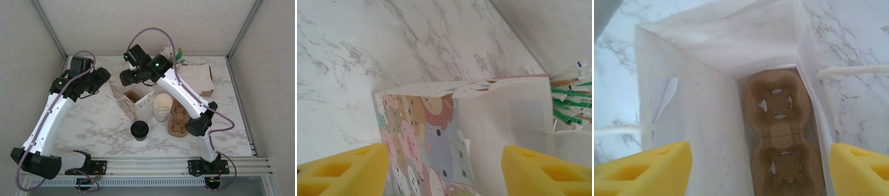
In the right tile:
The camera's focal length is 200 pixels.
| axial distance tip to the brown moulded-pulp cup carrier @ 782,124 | 18.7 centimetres |
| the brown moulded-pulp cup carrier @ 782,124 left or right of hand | right |
